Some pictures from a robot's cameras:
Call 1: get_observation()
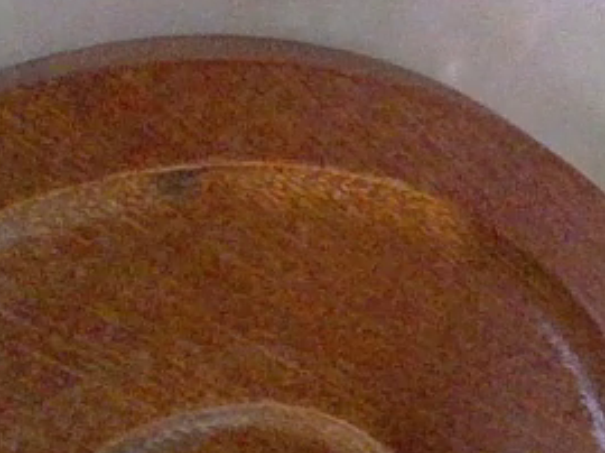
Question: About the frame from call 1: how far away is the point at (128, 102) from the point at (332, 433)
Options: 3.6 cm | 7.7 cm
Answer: 3.6 cm

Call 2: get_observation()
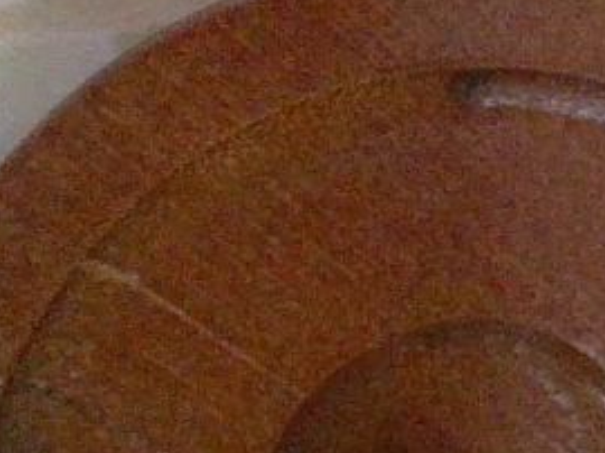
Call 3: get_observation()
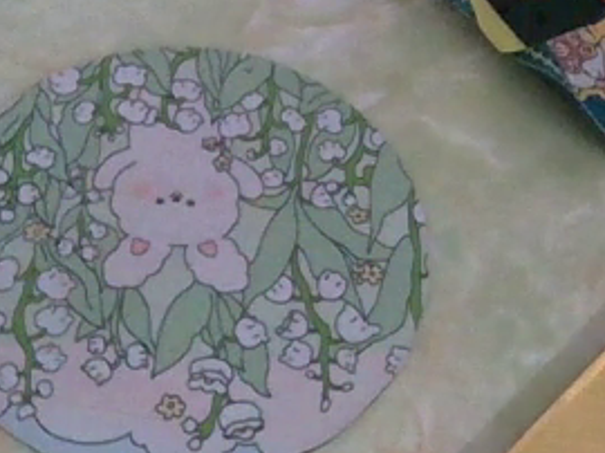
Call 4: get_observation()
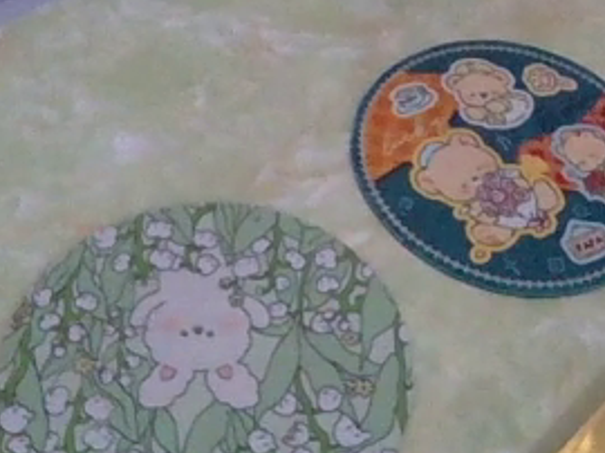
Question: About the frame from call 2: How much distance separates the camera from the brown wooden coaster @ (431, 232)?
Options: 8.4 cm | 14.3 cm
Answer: 8.4 cm

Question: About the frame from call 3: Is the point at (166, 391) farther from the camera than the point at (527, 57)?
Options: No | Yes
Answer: No

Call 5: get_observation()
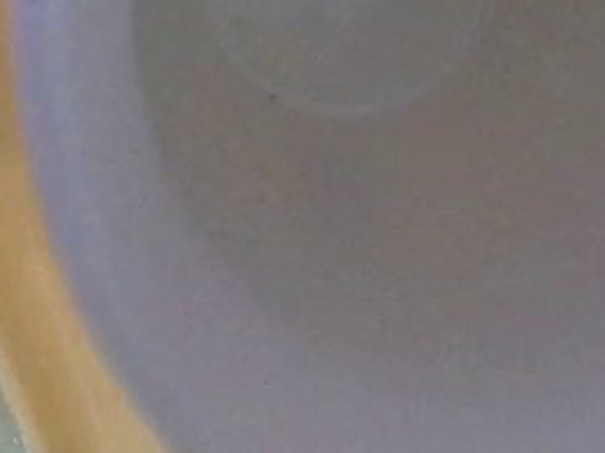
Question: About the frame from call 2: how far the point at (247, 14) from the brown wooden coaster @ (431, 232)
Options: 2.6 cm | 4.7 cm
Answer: 2.6 cm

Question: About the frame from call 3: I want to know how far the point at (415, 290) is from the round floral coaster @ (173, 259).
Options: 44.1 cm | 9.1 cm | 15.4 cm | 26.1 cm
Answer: 9.1 cm

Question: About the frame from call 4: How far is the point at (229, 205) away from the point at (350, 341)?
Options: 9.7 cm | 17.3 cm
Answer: 9.7 cm

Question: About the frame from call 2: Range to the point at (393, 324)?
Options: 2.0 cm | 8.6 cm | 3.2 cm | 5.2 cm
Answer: 8.6 cm

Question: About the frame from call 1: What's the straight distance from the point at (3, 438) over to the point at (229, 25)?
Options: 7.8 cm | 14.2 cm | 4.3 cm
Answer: 4.3 cm

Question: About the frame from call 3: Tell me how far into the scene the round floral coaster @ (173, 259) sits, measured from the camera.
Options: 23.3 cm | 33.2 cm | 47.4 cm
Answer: 33.2 cm

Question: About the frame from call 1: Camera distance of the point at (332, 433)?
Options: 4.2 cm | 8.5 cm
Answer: 8.5 cm

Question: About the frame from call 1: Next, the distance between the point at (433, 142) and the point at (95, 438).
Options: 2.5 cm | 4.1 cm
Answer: 4.1 cm

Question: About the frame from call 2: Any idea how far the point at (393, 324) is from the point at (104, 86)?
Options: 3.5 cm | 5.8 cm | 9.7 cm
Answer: 3.5 cm

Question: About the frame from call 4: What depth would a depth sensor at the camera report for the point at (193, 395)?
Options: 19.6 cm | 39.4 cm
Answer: 39.4 cm

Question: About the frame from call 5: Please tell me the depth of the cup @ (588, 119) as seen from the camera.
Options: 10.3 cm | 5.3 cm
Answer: 10.3 cm

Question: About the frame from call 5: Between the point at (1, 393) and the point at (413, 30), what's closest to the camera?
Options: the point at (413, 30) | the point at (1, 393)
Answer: the point at (413, 30)

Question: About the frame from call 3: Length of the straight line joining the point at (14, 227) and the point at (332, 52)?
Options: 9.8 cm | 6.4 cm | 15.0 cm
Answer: 15.0 cm

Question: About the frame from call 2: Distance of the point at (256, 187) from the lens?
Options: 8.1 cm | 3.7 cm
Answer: 8.1 cm

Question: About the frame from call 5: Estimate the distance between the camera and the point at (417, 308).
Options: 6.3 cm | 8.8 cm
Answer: 8.8 cm

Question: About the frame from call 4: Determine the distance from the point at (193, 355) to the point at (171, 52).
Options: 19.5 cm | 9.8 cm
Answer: 19.5 cm

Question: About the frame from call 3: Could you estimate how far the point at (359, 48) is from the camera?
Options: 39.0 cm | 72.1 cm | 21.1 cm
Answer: 39.0 cm

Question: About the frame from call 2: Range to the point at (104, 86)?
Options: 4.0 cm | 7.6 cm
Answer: 7.6 cm

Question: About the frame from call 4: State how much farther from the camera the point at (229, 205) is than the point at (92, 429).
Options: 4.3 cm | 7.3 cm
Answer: 7.3 cm

